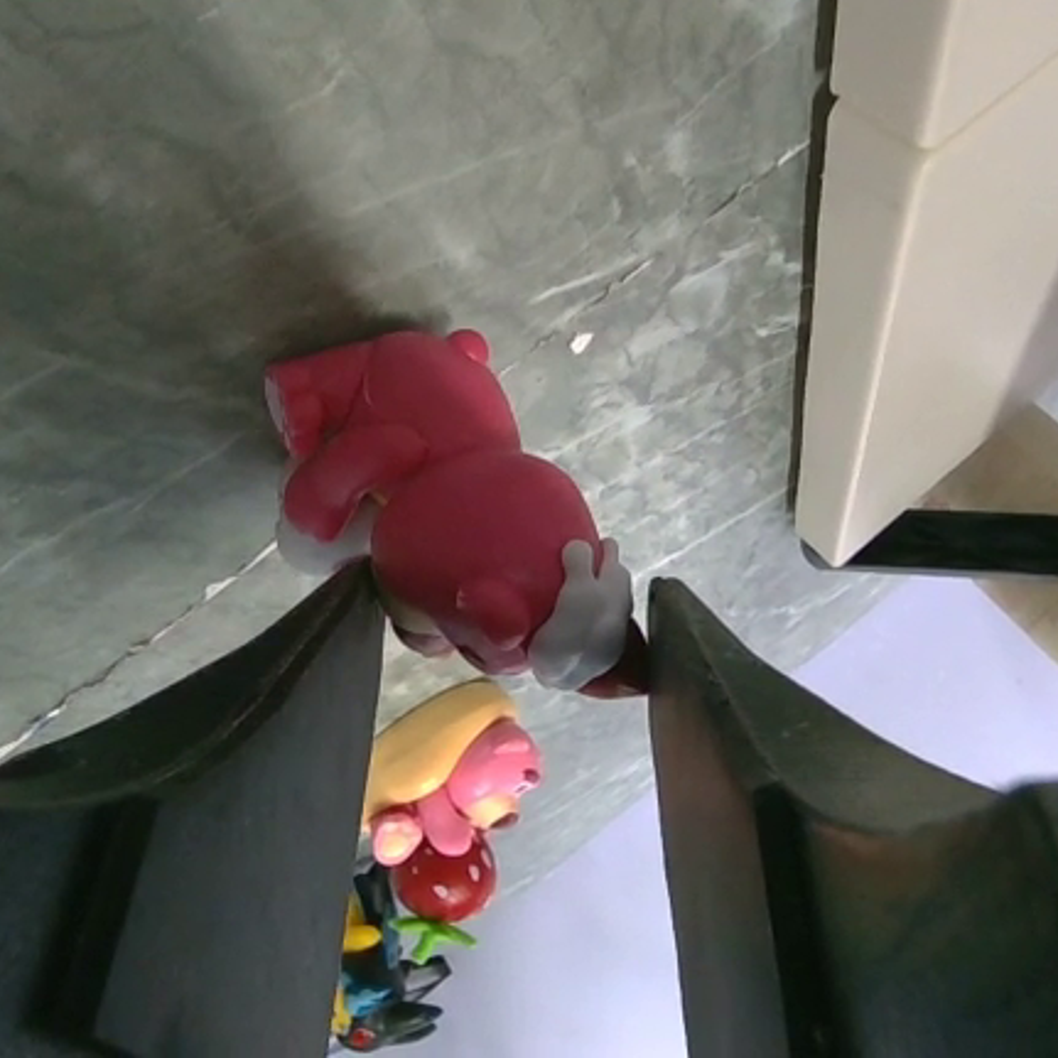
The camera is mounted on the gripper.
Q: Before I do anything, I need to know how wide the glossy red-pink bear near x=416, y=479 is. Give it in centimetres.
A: 4.9 cm
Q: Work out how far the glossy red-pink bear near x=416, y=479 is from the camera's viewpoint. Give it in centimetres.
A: 13.8 cm
